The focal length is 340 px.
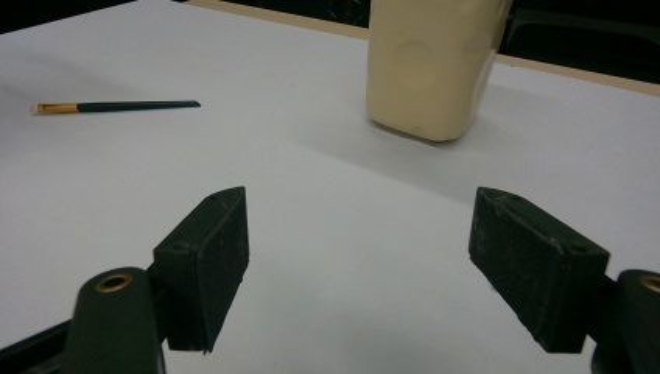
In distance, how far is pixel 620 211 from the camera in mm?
214

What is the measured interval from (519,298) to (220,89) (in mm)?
326

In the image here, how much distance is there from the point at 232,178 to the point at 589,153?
0.270 meters

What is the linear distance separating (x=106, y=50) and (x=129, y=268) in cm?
45.9

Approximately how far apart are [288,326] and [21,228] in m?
0.182

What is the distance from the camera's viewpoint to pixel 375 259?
19.0 centimetres

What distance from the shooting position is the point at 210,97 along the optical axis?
0.328 metres

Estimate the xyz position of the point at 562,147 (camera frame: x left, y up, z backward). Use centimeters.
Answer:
(-18.4, 3.1, -26.5)

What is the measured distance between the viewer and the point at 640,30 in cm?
106.4

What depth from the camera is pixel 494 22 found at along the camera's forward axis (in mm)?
205

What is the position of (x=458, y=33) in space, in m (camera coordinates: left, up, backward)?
(-0.079, 0.093, -0.205)

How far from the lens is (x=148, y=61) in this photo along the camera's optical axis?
392 mm

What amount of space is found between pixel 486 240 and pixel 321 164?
0.561 feet

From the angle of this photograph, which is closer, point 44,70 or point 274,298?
point 274,298

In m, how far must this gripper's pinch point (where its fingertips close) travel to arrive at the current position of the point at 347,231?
0.095

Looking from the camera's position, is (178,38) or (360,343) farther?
(178,38)

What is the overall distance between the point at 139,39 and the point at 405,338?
18.96 inches

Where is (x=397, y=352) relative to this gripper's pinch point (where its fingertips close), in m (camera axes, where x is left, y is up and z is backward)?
(-0.022, -0.069, -0.040)

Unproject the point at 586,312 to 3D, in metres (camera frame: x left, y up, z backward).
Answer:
(-0.052, -0.025, -0.068)

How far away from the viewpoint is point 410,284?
17.9cm

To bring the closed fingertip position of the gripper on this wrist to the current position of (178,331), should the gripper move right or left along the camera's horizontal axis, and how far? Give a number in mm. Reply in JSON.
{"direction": "left", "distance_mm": 40}

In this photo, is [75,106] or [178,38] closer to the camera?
[75,106]

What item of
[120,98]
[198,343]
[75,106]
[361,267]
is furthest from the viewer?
[120,98]

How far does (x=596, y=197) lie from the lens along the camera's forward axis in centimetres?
22.4

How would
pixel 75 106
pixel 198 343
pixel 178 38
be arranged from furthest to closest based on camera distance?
pixel 178 38 > pixel 75 106 > pixel 198 343

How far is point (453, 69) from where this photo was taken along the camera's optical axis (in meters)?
0.220

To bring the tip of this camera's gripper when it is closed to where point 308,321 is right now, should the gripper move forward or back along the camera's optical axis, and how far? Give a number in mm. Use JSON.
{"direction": "forward", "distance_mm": 52}
